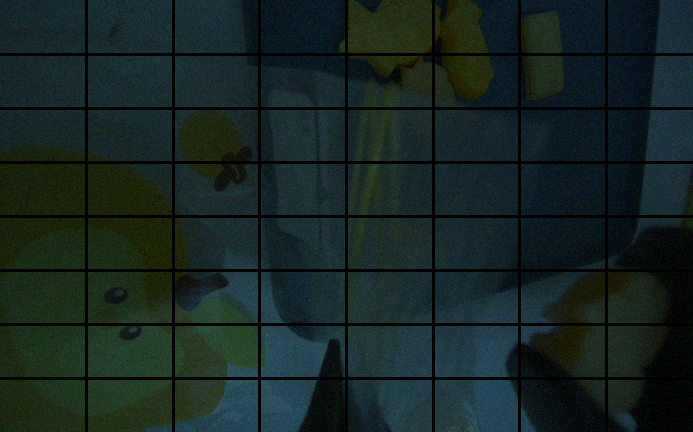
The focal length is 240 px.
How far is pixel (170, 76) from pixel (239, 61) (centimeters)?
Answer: 3.2 centimetres
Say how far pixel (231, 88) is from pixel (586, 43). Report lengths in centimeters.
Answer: 29.1 centimetres
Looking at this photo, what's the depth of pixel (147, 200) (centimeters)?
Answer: 11.2 centimetres
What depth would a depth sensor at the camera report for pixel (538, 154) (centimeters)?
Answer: 20.0 centimetres
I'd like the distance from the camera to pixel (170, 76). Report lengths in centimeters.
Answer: 11.3 centimetres
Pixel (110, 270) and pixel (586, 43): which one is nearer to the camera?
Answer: pixel (110, 270)
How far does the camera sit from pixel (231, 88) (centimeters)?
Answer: 12.0 centimetres
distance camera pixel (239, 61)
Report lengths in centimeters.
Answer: 12.2 centimetres
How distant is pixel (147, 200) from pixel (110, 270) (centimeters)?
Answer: 3.3 centimetres
